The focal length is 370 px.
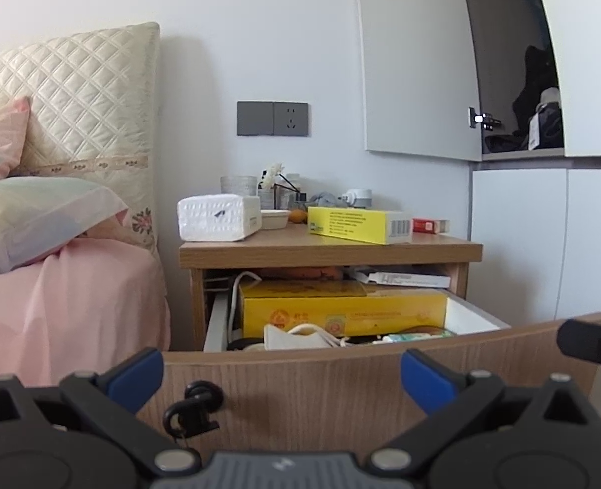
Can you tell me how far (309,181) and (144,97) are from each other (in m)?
0.432

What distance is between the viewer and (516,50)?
2.942 ft

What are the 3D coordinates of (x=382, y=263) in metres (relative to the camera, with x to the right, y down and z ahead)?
(0.102, 0.022, 0.449)

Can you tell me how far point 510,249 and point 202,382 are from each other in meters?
0.841

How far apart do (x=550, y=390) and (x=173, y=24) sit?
0.985 m

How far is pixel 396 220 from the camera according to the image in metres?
0.444

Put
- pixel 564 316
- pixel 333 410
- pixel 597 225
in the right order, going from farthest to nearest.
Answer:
pixel 564 316 > pixel 597 225 > pixel 333 410

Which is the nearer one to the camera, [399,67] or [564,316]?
[564,316]

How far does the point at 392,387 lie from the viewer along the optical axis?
213 millimetres

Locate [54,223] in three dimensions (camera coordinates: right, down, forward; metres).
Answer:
(-0.321, -0.032, 0.404)

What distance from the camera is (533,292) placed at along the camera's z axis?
2.352 ft

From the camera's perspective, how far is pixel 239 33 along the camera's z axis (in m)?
0.801

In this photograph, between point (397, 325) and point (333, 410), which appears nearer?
point (333, 410)

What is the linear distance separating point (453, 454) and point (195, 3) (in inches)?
39.79

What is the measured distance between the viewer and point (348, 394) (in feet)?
0.685

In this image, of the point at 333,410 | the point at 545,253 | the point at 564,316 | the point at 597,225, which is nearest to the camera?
the point at 333,410

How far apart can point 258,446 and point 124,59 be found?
2.541 ft

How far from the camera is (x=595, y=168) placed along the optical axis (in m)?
0.532

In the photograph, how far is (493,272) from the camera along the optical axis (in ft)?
2.854

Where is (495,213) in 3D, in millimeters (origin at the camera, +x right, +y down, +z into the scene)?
(505, -86, 858)

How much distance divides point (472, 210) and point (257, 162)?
60.8cm

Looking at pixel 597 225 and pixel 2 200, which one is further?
pixel 597 225

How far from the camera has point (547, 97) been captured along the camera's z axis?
2.577ft
